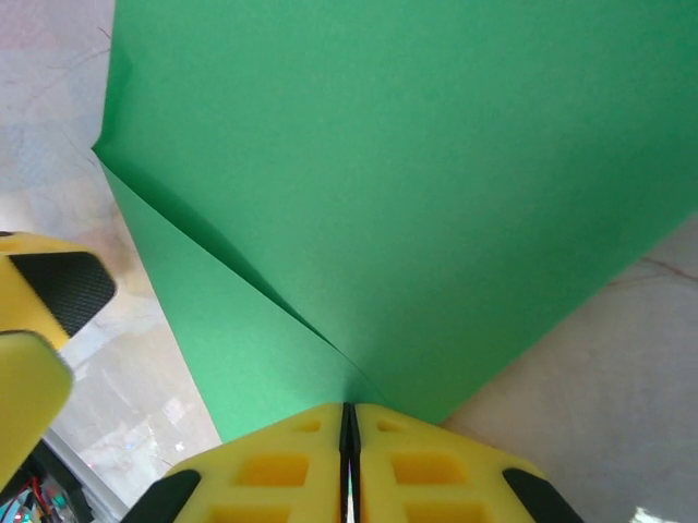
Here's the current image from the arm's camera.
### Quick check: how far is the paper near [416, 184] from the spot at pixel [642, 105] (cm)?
2.8

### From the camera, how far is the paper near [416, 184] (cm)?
6.3

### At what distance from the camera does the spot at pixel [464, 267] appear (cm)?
6.3

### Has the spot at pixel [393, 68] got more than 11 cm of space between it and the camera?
Nope.

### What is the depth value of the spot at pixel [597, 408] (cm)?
6.1

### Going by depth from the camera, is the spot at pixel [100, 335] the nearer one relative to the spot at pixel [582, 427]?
Nope.

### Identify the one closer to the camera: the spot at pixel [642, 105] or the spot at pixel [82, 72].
spot at pixel [642, 105]

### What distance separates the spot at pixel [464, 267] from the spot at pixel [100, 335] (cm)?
15.9

